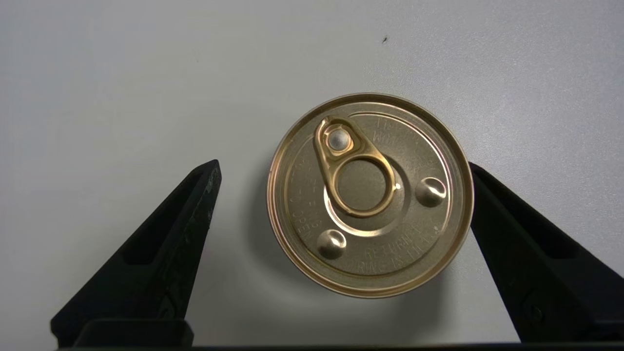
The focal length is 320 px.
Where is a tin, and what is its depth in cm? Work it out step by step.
Pixel: (369, 188)
Opposite edges: (268, 181), (472, 210)
Apparent span = √((472 − 268)² + (210 − 181)²) = 206 px
Real span ≈ 6.6 cm
Distance from the camera = focal length × real span ÷ apparent span = 320 × 6.6 ÷ 206 = 10.3 cm
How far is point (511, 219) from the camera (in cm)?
8.9
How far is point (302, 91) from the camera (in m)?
0.144
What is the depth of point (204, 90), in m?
0.149
